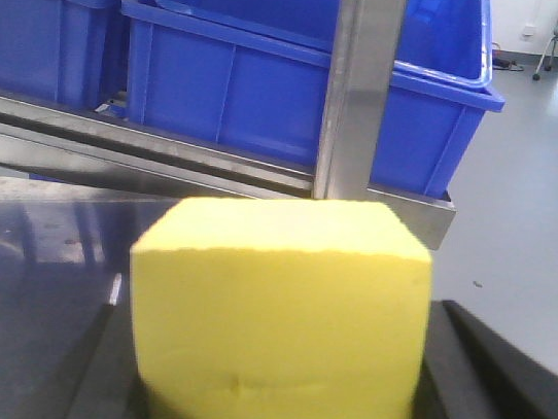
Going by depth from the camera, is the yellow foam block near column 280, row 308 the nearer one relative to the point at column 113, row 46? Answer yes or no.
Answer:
yes
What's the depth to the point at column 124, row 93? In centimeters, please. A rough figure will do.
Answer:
around 72 centimeters
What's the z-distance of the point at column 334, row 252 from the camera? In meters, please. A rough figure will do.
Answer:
around 0.08 meters
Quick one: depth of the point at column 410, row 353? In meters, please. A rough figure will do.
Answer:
around 0.09 meters
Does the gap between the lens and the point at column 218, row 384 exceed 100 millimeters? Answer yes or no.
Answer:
no
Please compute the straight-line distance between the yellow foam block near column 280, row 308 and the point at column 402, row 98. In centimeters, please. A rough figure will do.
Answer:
around 58 centimeters
